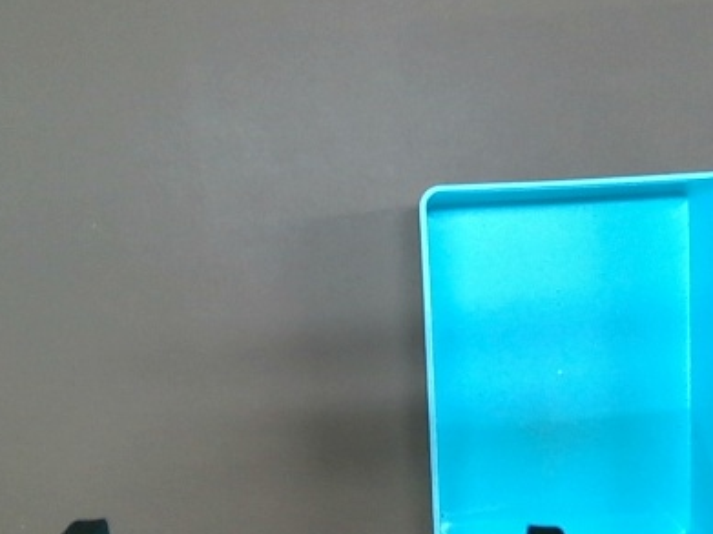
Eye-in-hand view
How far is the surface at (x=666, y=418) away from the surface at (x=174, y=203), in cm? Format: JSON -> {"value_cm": 45.2}
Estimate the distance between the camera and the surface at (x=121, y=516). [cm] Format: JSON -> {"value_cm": 60.5}
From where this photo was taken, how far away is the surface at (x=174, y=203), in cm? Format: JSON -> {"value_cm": 58.9}
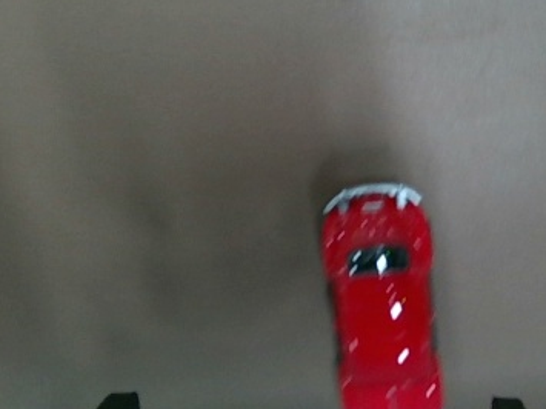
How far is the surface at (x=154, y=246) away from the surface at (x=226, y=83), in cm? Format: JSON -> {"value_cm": 7.9}
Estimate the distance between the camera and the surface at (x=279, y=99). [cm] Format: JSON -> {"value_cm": 24.7}
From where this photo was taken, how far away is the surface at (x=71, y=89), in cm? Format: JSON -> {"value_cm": 25.7}
